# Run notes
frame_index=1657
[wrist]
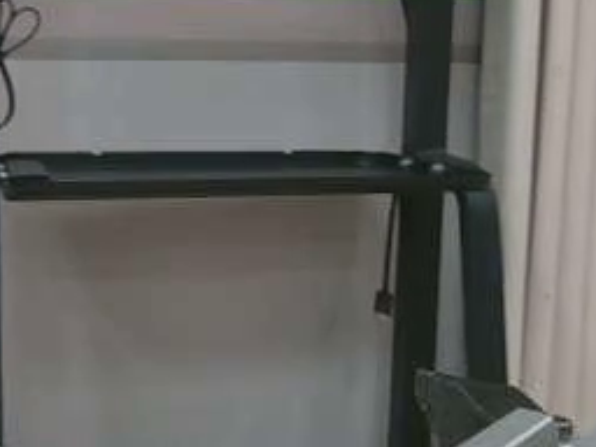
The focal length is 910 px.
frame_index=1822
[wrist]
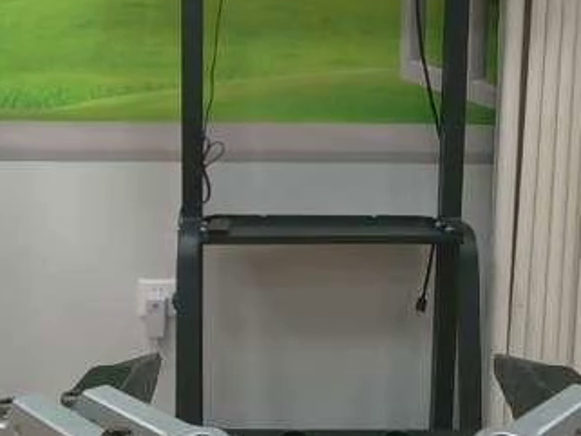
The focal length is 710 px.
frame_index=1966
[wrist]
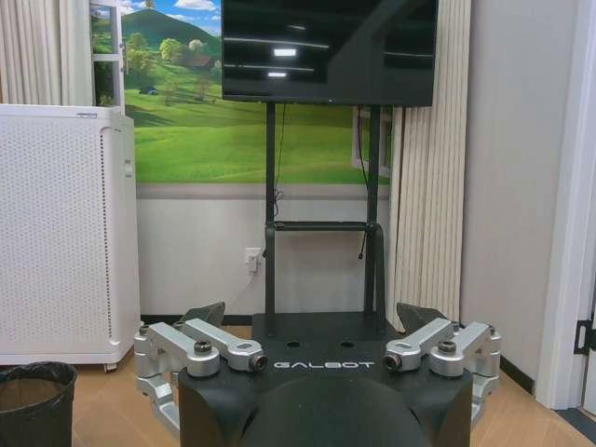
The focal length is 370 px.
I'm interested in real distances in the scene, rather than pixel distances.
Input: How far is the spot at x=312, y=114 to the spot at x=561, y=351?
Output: ~1.451 m
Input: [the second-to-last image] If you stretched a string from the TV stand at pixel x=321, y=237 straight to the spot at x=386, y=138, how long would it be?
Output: ~0.375 m
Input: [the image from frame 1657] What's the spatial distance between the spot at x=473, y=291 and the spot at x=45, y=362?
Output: ~0.521 m
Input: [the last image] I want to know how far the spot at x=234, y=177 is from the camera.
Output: ~1.904 m
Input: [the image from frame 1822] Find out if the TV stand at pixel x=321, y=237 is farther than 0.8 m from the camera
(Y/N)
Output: Y
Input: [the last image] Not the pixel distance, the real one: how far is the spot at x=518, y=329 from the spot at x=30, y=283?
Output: ~1.954 m
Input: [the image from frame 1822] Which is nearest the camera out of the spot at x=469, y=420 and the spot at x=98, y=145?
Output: The spot at x=469, y=420
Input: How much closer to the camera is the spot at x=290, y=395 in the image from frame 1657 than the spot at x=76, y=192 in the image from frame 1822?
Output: 0.292 m
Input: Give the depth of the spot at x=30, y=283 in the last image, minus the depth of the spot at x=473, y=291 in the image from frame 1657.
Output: 0.409 m
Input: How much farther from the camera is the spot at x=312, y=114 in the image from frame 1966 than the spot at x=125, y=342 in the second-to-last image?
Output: 0.303 m
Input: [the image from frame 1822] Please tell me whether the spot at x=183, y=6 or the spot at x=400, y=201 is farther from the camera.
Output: The spot at x=400, y=201
